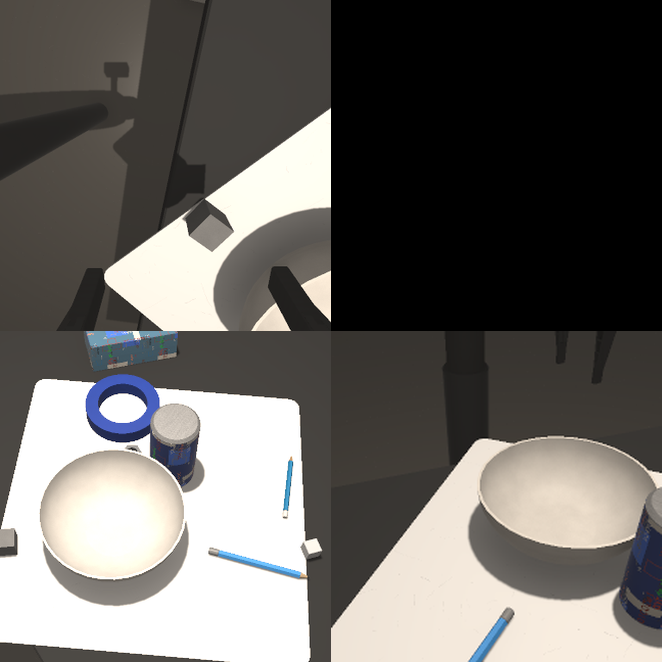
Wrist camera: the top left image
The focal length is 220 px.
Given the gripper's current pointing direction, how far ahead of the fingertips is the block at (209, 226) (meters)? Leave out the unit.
0.082
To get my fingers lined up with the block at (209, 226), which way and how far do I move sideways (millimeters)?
29 to the right
